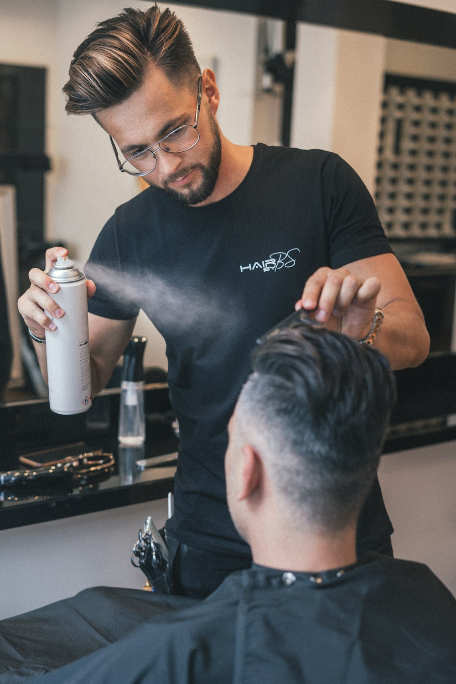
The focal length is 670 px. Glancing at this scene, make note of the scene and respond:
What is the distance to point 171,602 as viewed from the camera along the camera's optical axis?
137 centimetres

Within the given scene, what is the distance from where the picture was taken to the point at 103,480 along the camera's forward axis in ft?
5.67

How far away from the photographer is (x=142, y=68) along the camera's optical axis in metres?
1.22

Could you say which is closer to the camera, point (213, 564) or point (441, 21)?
point (213, 564)

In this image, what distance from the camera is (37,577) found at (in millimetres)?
1783

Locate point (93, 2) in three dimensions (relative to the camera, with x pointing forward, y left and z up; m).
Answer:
(2.59, 0.52, 1.31)

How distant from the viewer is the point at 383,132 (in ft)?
15.3

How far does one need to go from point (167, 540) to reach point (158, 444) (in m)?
0.56

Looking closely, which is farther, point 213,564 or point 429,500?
point 429,500

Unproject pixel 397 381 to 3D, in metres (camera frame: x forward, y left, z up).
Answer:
(2.59, -0.65, -0.15)

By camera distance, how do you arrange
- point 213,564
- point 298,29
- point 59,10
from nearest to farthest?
point 213,564
point 59,10
point 298,29

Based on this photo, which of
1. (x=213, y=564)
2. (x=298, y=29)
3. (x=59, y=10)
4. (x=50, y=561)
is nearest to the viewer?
(x=213, y=564)

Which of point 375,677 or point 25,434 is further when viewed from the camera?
point 25,434

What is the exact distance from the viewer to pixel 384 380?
3.14 ft

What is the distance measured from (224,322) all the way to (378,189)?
3714mm

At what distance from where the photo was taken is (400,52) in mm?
4766

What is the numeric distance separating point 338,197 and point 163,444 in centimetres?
98

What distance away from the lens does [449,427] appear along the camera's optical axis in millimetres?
2221

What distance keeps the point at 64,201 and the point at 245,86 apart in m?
1.29

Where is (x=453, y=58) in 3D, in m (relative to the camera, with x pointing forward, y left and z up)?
(5.01, -1.69, 2.12)

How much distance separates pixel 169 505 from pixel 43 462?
374 mm

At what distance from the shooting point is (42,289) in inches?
48.0

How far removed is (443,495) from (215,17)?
245 centimetres
